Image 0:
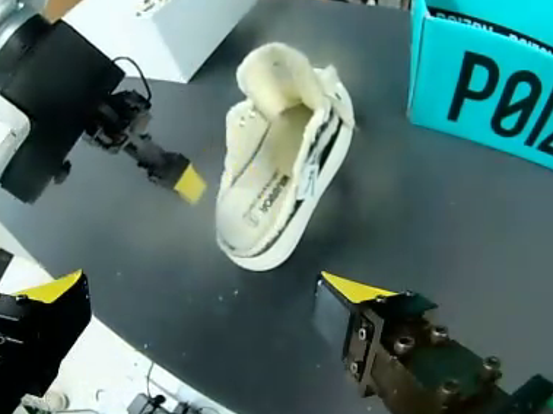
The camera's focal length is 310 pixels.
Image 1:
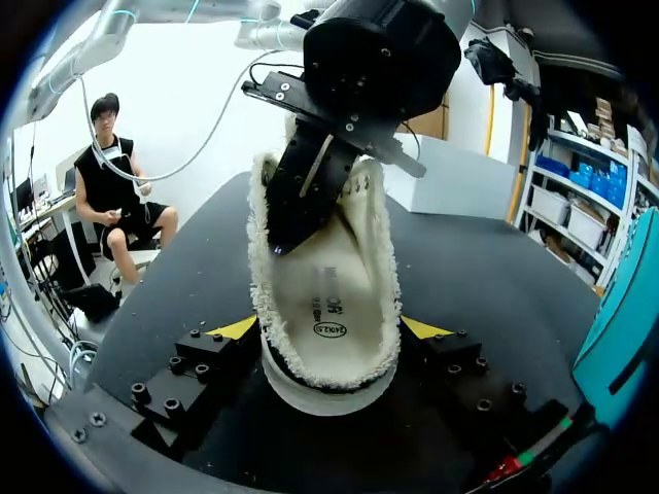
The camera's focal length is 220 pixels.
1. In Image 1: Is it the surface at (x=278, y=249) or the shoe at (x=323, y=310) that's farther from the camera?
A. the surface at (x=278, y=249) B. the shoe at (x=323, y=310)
A.
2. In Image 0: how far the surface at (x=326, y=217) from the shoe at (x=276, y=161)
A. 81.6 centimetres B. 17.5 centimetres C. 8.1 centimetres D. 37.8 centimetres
C.
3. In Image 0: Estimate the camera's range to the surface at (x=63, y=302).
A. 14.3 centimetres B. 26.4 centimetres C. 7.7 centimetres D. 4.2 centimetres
C.
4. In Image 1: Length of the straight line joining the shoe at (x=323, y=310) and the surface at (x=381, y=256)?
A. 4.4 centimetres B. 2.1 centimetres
A.
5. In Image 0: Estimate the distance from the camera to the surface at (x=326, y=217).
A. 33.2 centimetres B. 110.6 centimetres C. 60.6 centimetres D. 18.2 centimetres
A.
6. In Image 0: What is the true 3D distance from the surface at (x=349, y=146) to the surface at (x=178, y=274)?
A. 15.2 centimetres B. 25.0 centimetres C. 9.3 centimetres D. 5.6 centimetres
B.
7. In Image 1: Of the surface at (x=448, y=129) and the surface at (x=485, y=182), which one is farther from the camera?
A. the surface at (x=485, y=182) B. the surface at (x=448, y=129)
B.
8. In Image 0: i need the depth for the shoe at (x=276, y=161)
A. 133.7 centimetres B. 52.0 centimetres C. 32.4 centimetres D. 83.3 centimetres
C.
